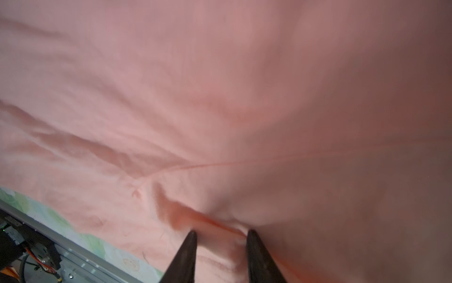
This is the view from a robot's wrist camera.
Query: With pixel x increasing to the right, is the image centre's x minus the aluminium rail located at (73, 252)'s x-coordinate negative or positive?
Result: Positive.
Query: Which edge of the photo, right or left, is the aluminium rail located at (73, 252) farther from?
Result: Right.
